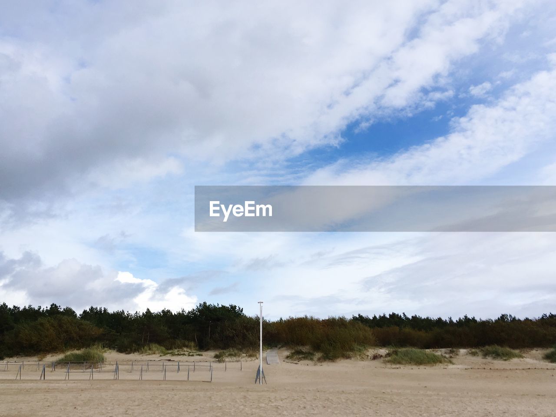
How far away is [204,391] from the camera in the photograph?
19500mm

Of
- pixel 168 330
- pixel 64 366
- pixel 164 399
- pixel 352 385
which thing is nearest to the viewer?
pixel 164 399

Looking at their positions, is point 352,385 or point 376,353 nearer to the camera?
point 352,385

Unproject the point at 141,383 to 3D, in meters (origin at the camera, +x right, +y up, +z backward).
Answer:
(-6.54, -8.40, -22.09)

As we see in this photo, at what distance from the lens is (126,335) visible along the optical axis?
41.1 m

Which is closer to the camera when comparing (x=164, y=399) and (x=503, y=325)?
(x=164, y=399)

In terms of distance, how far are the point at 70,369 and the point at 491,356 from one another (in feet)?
91.0

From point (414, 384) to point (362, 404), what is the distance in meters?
7.78

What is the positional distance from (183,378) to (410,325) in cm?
3305

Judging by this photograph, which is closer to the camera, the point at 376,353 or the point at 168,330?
the point at 376,353

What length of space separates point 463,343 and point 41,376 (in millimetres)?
30330

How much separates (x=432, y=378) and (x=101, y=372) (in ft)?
62.9

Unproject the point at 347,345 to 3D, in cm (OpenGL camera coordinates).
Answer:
(495, -976, -3294)

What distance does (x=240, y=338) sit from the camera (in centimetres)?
3831

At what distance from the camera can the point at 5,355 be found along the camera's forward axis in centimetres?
3688

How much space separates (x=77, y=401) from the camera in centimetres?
1652

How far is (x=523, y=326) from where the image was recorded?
121 ft

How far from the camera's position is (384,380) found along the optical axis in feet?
80.6

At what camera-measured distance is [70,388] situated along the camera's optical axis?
20.0m

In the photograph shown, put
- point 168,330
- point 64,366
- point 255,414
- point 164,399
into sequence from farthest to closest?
point 168,330
point 64,366
point 164,399
point 255,414

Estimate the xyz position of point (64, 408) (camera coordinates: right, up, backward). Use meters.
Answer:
(-6.89, -6.48, -14.91)

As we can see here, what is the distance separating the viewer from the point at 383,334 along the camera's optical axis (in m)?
42.0

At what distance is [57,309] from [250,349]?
26806 mm
